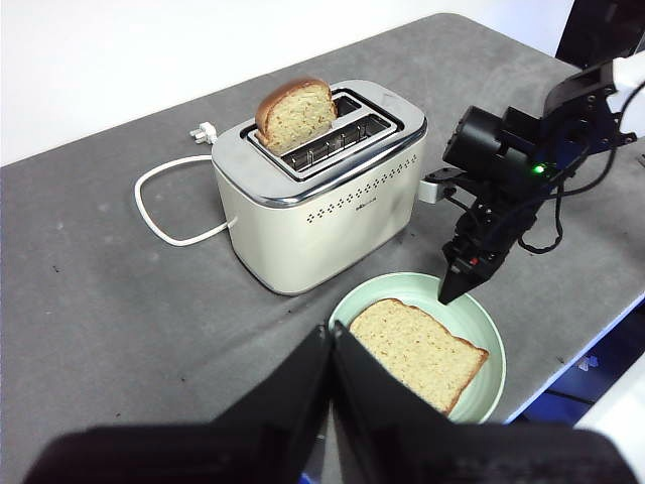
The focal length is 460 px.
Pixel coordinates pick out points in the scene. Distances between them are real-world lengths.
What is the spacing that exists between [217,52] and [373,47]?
1.207 feet

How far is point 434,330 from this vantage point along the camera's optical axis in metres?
0.53

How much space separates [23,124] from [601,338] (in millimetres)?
913

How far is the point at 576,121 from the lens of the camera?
1.242ft

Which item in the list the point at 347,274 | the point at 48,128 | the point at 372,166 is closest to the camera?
the point at 372,166

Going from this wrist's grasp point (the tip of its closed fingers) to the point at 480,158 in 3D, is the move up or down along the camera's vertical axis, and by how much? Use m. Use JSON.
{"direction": "up", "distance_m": 0.105}

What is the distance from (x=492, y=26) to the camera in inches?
53.45

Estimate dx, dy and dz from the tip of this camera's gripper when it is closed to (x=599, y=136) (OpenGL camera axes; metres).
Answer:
(0.222, 0.114, -0.247)

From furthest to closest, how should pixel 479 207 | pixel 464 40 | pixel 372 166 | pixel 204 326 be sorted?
pixel 464 40 → pixel 204 326 → pixel 372 166 → pixel 479 207

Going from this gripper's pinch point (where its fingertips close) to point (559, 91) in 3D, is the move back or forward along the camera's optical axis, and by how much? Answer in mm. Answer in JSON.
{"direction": "forward", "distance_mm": 266}

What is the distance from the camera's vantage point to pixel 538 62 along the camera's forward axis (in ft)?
3.29

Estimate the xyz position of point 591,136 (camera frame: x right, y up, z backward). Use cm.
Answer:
(21.6, 8.8, -38.1)

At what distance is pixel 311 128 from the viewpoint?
543 mm

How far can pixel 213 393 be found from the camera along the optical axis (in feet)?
1.68

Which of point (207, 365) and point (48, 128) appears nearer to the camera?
point (207, 365)

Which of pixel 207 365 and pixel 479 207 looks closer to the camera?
pixel 479 207

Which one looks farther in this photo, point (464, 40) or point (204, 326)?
point (464, 40)

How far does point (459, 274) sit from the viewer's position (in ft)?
1.67

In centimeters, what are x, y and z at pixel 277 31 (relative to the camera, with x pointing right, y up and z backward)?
(-10.7, 43.0, -93.7)

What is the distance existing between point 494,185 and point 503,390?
0.755 ft

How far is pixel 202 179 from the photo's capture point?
75.1cm

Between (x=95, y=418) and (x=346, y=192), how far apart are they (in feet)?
1.19

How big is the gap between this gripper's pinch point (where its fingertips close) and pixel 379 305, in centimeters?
43.0

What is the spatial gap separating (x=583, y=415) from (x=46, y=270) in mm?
693

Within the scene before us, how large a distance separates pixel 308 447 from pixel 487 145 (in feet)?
1.26

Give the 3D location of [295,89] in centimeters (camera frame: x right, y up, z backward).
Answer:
(-3.8, 16.9, -50.5)

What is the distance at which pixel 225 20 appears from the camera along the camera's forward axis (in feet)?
2.81
